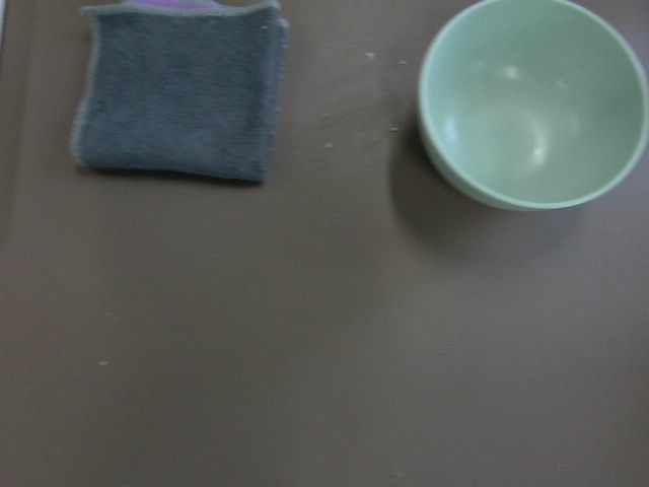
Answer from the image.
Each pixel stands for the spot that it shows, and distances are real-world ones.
Find the distance between the spot at [158, 397] and the spot at [519, 364]. Roughly 224 millimetres.
What distance is the spot at [588, 142] from the camera at? Roughly 296 millimetres.
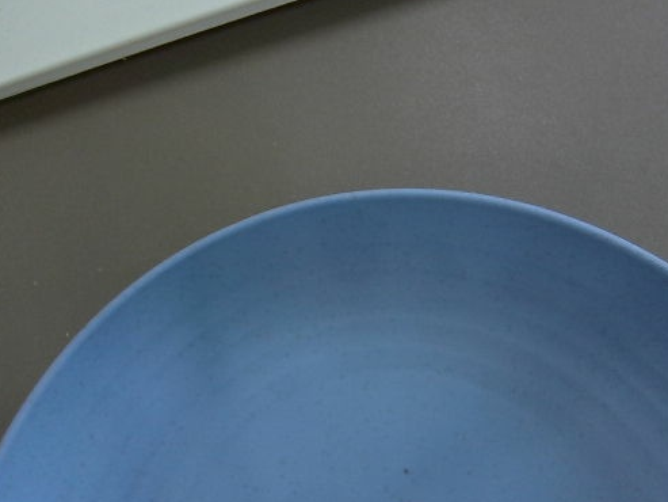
Find the distance between the spot at [651, 221] and the spot at [231, 98]. Roughly 149 millimetres.
What distance is the spot at [79, 86] from the camera at? Roughly 245 millimetres.
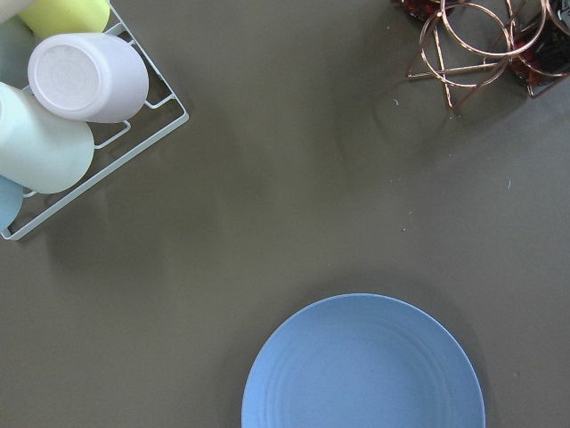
Find the distance between the spot at [218, 114] and the spot at [238, 53]. Roughly 73 millimetres.
What distance is the spot at [119, 389] from the camera at? Roughly 415 millimetres.
